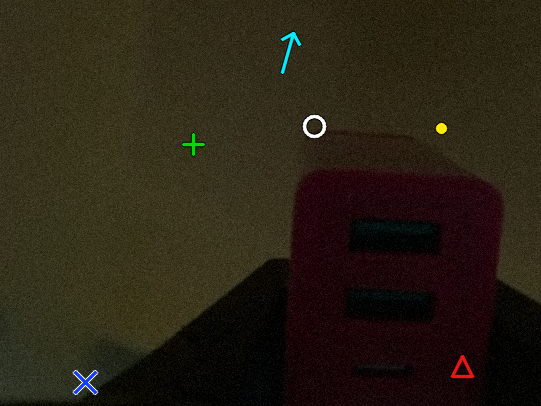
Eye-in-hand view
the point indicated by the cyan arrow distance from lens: 130 millimetres
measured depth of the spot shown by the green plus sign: 161 millimetres
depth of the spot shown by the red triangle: 77 millimetres
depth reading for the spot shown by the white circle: 149 millimetres
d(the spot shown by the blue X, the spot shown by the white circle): 205 millimetres
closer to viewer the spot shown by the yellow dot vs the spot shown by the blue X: the spot shown by the yellow dot
